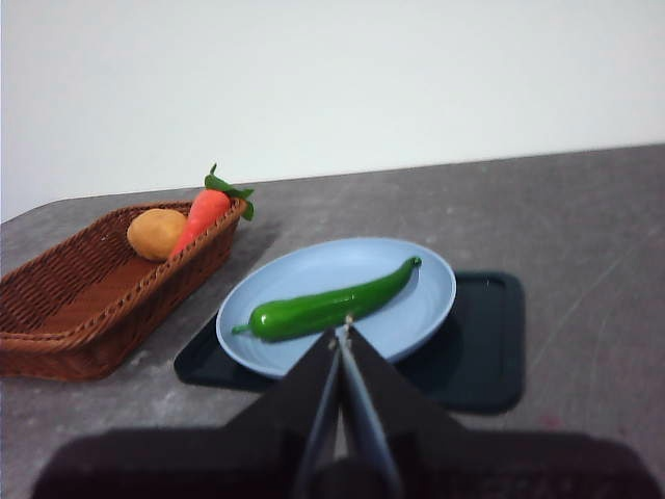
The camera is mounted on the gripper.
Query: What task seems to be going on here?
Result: Moving vegetables between basket and plate
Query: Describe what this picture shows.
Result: A dark gripper points toward a light blue plate holding a long green pepper on a black tray, with a brown wicker basket holding a red-orange vegetable and a round tan item to the left on a gray surface.
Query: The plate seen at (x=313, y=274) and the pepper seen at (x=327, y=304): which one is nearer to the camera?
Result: The pepper
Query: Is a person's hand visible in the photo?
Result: No, no hand is visible.
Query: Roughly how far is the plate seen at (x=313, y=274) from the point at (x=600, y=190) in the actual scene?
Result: ~34.6cm
